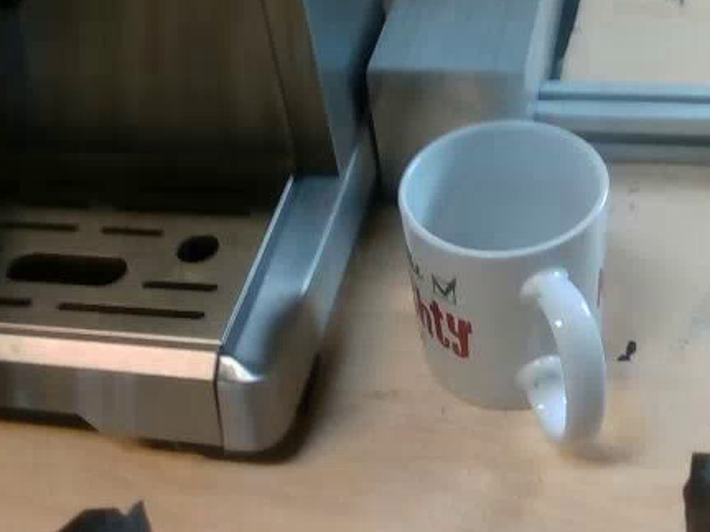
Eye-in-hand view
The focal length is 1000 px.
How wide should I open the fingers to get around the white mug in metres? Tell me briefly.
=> Around 0.075m across.
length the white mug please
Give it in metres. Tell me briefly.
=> Roughly 0.122m.
